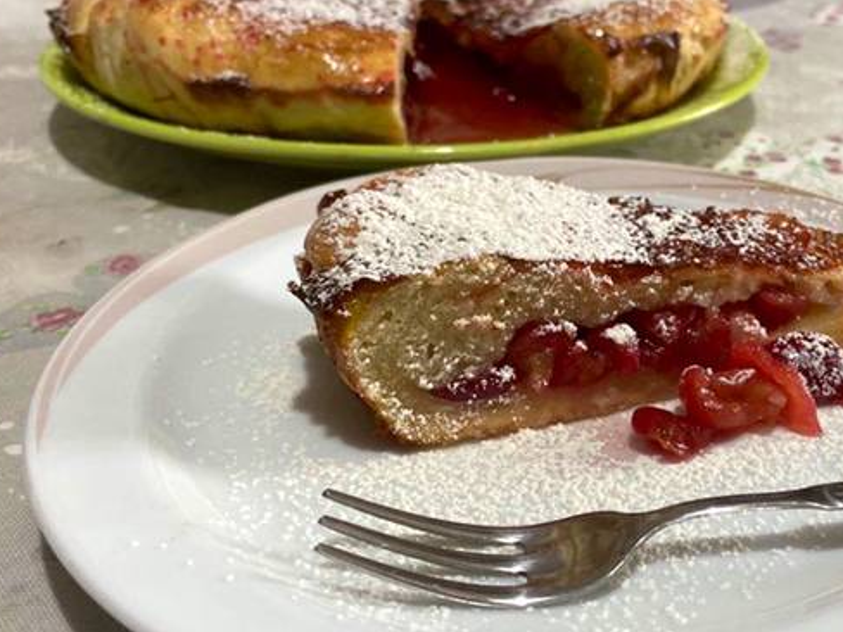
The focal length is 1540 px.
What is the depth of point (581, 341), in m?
0.36
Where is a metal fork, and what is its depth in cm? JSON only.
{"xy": [621, 532], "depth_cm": 29.9}
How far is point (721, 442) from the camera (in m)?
0.33
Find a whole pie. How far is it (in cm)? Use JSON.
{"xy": [392, 26], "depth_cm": 47.9}
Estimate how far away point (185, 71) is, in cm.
44.8
